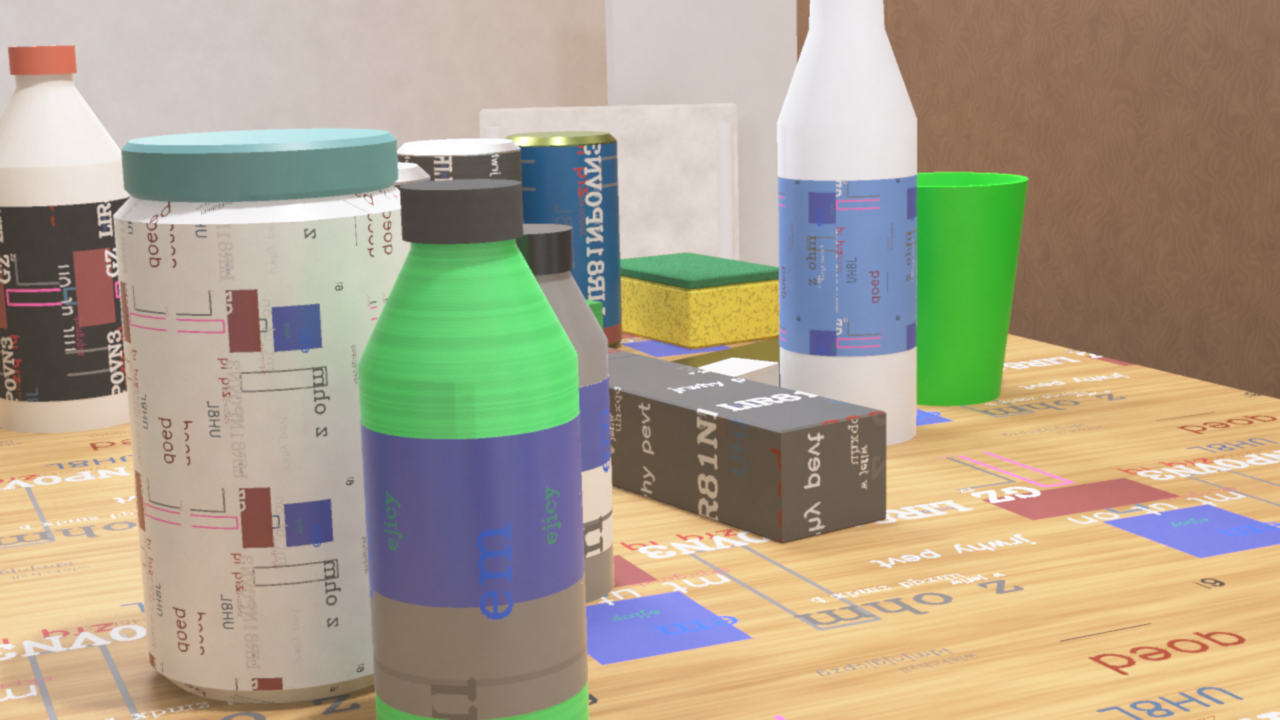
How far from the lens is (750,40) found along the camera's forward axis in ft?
10.01

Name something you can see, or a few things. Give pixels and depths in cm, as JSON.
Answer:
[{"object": "jar", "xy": [254, 399], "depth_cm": 47.3}, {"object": "bottle", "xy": [58, 254], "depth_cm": 83.0}]

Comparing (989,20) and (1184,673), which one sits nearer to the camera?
(1184,673)

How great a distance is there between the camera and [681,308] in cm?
102.0

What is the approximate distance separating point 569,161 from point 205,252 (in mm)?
530

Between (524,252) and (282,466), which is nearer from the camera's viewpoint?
(282,466)

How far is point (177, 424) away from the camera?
0.48 metres

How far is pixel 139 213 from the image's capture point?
47.7cm

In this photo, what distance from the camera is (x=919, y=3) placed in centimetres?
125.4

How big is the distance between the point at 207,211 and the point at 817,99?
0.35 meters

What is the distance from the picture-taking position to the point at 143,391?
0.49m

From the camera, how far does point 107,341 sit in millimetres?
848

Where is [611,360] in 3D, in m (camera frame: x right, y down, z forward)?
(-0.012, 0.000, 0.766)

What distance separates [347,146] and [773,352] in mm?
506

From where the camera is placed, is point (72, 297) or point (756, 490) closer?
point (756, 490)

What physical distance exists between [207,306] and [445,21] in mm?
3716

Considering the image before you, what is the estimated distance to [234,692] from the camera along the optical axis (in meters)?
0.49

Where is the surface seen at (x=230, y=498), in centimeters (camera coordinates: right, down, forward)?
(-10.9, 3.7, 47.8)
